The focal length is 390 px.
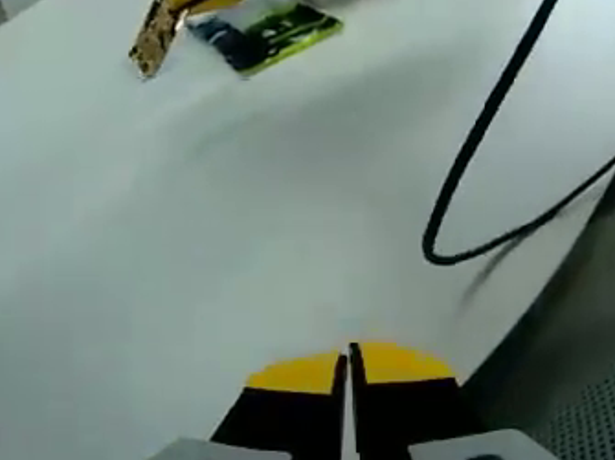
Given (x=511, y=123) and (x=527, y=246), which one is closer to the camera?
(x=527, y=246)

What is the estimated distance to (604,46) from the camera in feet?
0.90

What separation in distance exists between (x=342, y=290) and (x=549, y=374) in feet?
0.36

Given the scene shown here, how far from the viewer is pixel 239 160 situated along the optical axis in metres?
0.25

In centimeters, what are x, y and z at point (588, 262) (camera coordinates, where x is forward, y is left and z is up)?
(17.1, -14.9, -2.4)

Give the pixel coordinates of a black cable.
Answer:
(491, 109)

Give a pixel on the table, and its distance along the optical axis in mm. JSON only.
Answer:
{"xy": [212, 222], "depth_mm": 228}

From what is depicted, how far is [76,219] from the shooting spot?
0.25m

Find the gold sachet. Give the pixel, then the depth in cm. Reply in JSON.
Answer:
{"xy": [149, 30], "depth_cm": 22.7}

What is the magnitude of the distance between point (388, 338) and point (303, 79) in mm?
212

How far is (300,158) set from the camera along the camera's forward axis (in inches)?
9.72

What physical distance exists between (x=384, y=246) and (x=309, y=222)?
44 mm

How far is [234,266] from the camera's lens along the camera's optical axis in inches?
8.25

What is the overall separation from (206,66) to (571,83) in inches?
12.84

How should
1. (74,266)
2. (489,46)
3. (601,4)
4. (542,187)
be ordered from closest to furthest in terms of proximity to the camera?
(542,187)
(74,266)
(489,46)
(601,4)

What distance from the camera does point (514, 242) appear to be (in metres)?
0.19

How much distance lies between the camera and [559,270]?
0.573ft

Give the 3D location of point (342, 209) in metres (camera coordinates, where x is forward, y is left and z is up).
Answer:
(0.220, -0.020, 0.011)

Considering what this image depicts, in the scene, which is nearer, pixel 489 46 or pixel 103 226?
pixel 103 226

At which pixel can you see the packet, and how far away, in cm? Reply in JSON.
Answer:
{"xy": [267, 33], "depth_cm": 33.9}

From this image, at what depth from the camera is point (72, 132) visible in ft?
1.02
